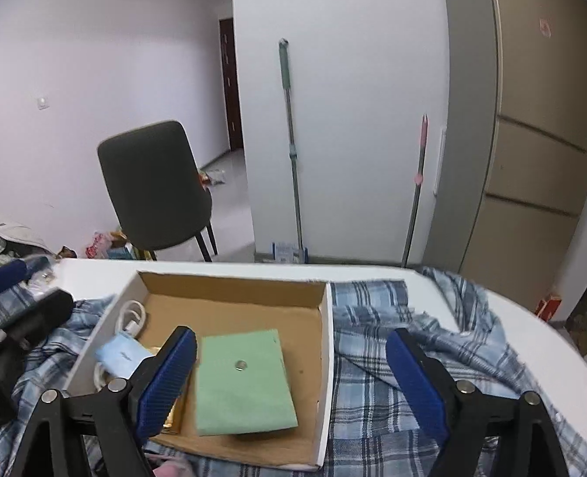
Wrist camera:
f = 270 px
Prompt: Pixel (107, 122) is it farther from camera than the blue wipes pack located at (122, 352)?
Response: Yes

Prompt: Give me the depth of the plaid cloth located at (372, 406). Give it in cm. Number only.
Response: 19.8

Prompt: Which has the larger distance to the camera, the green pouch located at (242, 380) or the dark chair located at (154, 183)?
Response: dark chair

Prompt: How far is the blue wipes pack located at (122, 352) located from pixel (88, 146) (cm)? Number only.
Response: 201.7

